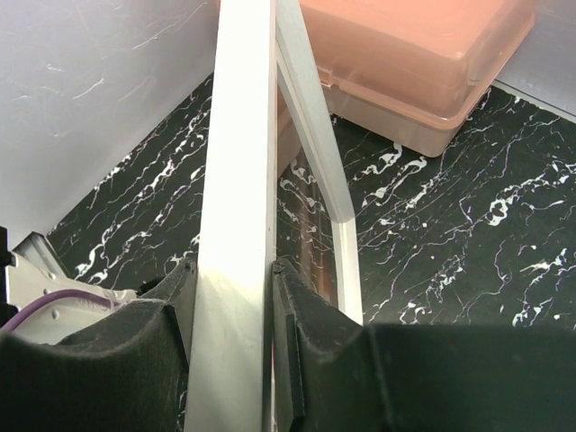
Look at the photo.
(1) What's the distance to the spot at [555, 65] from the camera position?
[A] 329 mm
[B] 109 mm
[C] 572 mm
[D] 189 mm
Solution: C
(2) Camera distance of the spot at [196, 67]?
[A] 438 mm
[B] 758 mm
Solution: B
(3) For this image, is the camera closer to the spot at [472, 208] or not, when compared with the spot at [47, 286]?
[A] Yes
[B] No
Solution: B
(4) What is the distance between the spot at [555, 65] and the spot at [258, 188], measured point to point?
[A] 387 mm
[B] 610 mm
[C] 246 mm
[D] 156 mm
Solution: B
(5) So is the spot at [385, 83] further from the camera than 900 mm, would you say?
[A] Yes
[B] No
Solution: B
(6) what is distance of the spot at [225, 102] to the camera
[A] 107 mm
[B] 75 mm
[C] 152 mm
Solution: C
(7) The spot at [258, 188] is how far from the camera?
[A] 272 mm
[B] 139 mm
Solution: B
